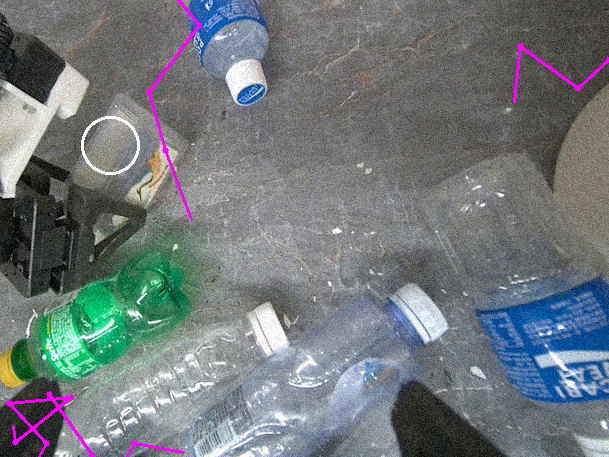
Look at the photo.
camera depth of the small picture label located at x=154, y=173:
256 millimetres
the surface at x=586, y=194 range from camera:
246 millimetres
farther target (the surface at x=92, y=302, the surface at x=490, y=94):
the surface at x=490, y=94
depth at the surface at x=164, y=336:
271 millimetres
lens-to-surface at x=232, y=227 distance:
291 millimetres
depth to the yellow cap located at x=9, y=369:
239 millimetres
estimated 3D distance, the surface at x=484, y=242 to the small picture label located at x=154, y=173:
225 millimetres
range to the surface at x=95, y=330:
229 millimetres
